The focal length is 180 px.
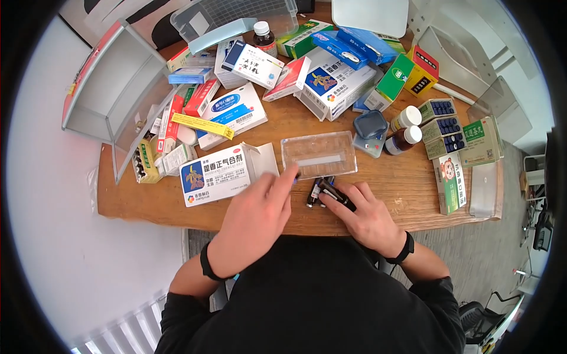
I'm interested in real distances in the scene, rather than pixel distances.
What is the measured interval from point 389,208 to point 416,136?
0.167 metres

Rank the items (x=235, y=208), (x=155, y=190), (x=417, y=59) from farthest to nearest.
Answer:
(x=155, y=190), (x=417, y=59), (x=235, y=208)

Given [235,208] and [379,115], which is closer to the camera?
[235,208]

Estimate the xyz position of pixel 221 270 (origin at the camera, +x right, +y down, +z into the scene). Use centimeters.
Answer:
(-9.1, 14.1, 22.6)

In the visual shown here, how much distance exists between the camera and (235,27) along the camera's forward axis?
268mm

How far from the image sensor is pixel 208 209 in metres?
0.363

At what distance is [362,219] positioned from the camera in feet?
0.889

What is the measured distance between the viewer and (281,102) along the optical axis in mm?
372

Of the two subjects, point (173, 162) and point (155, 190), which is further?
point (155, 190)

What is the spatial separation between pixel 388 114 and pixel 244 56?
13.06 inches

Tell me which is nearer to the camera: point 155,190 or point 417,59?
point 417,59

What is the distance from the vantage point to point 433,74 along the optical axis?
25.1cm

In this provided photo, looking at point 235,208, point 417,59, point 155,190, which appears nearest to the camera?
point 235,208

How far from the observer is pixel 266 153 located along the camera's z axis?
358mm

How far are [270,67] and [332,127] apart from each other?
0.178 meters

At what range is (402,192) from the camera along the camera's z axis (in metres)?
0.335

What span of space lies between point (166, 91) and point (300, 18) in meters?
0.461

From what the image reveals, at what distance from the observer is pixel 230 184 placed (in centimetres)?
31.8

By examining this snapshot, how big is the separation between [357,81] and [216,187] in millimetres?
336

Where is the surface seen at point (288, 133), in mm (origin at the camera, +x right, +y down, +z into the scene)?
(9, -81, 362)

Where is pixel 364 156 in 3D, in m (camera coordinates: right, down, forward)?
(0.165, -0.036, 0.347)

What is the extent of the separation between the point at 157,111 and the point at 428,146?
0.640m

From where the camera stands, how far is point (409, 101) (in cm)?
35.0
